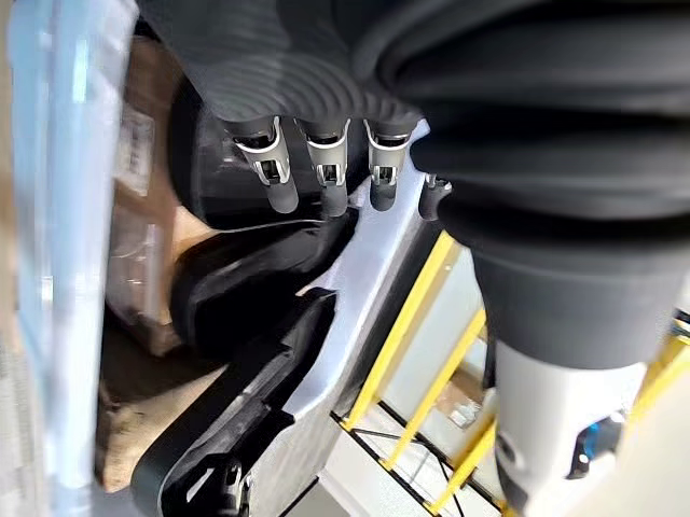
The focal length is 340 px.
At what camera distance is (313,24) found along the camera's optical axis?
0.063 meters

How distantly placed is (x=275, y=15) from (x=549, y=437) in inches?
3.74

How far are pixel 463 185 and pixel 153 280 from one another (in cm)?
34.4

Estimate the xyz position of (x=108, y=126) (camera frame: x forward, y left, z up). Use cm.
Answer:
(16.5, 11.9, 7.4)

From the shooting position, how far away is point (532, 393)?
6.4 centimetres

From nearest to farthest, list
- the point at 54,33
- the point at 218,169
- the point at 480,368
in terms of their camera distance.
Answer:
the point at 54,33 < the point at 218,169 < the point at 480,368

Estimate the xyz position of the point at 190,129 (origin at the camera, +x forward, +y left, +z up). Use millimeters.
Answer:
(230, 110, 101)

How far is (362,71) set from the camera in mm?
66

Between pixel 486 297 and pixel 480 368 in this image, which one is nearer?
pixel 486 297

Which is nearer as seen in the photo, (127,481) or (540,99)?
(540,99)

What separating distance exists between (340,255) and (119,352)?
32.4cm

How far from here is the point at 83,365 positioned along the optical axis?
217mm

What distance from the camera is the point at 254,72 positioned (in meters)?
0.079

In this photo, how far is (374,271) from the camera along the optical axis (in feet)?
1.767

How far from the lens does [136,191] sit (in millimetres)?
316

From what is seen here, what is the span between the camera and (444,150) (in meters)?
0.061

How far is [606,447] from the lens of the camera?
0.063 metres

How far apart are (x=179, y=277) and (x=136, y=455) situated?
20.4cm

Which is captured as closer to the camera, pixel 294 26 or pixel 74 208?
pixel 294 26

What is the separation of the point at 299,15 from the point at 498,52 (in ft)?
0.124

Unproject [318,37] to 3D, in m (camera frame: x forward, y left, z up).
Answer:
(0.066, 0.007, 0.047)

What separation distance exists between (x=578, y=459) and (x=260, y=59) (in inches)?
4.13

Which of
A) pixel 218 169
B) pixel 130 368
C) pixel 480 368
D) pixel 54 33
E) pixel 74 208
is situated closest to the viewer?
pixel 54 33
